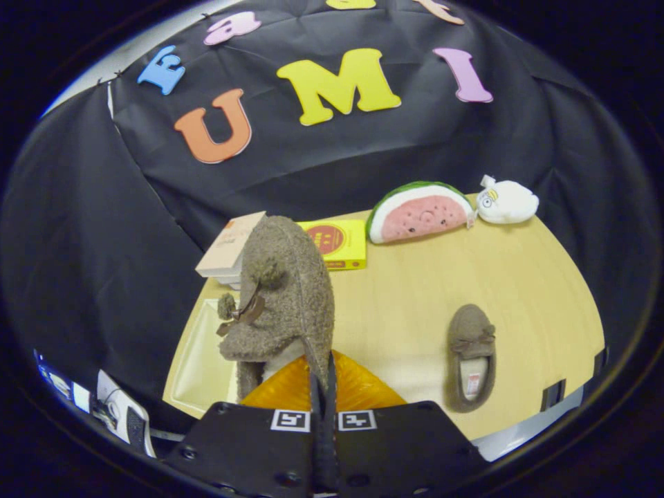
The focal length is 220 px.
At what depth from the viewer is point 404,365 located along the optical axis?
1.102 ft

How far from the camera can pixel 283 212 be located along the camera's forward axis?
35.42 inches

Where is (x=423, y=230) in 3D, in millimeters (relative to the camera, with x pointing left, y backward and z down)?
(-241, -552, -56)

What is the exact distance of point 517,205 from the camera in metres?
0.428

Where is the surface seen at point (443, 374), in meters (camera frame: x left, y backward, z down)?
(-0.200, -0.296, 0.254)

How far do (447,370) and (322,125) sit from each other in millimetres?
855

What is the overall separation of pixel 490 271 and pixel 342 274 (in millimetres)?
377

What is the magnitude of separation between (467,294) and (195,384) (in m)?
0.595

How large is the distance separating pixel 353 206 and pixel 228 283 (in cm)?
56.2

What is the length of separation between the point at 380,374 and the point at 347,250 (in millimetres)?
349

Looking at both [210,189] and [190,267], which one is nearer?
[210,189]

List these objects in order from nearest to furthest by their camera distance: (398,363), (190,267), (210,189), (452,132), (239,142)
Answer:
(398,363)
(452,132)
(239,142)
(210,189)
(190,267)

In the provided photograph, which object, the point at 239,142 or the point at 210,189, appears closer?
the point at 239,142

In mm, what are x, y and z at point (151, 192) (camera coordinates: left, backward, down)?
(854, -756, -312)

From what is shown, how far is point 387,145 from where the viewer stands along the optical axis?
2.260ft

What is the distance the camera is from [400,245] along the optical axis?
588 mm

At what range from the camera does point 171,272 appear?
0.849 meters

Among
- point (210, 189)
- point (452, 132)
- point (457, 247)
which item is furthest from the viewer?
point (210, 189)

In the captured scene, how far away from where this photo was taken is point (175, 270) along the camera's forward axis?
34.28 inches

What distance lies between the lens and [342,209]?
2.876 ft

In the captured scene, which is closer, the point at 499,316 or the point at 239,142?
the point at 499,316

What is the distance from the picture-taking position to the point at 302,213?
89.8 cm

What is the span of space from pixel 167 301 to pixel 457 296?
1126mm
